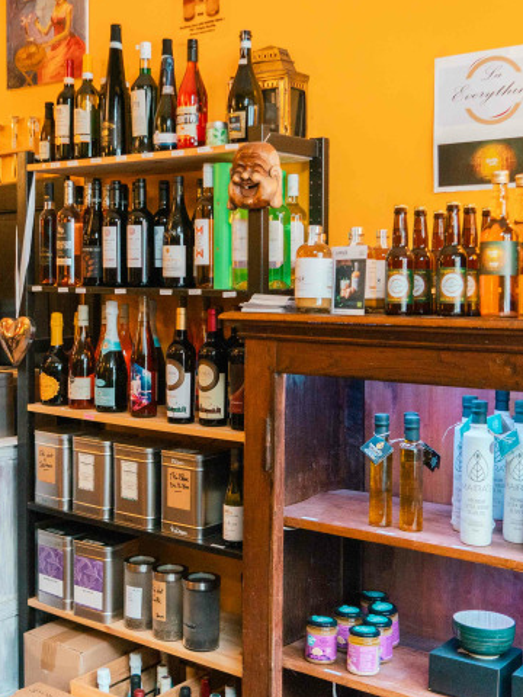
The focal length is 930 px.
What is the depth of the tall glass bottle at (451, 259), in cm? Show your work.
Endpoints: (453, 203), (450, 316)
Real size ≈ 23.9 cm
Size in pixels = √((453 - 450)² + (316 - 203)²) = 113 px
Distance from the camera = focal length × real size / size in pixels = 930 × 23.9 / 113 = 196.7 cm
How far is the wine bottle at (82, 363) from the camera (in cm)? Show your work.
Endpoints: (81, 304), (81, 408)
Real size ≈ 32.3 cm
Size in pixels = 408 - 304 = 104 px
Distance from the camera = focal length × real size / size in pixels = 930 × 32.3 / 104 = 288.8 cm
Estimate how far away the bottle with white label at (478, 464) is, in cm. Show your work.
Endpoints: (476, 400), (476, 546)
Real size ≈ 30.9 cm
Size in pixels = 546 - 400 = 146 px
Distance from the camera = focal length × real size / size in pixels = 930 × 30.9 / 146 = 196.8 cm
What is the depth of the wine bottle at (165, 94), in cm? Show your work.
Endpoints: (165, 39), (165, 150)
Real size ≈ 32.5 cm
Size in pixels = 150 - 39 = 111 px
Distance from the camera = focal length × real size / size in pixels = 930 × 32.5 / 111 = 272.3 cm
